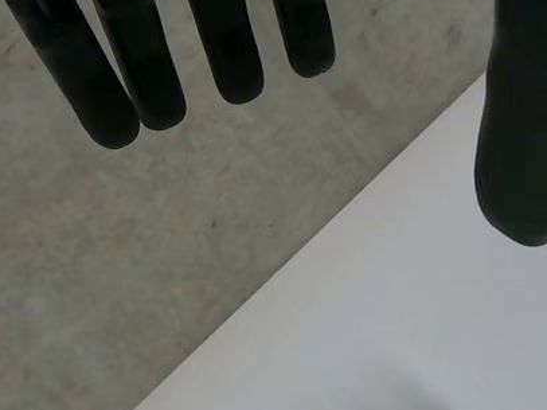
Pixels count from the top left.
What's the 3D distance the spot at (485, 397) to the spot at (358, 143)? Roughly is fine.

38 cm

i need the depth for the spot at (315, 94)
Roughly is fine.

67 cm

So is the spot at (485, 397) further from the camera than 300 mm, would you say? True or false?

true

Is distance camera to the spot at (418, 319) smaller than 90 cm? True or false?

true

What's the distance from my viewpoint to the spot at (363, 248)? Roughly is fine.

60 cm

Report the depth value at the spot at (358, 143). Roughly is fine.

70 cm

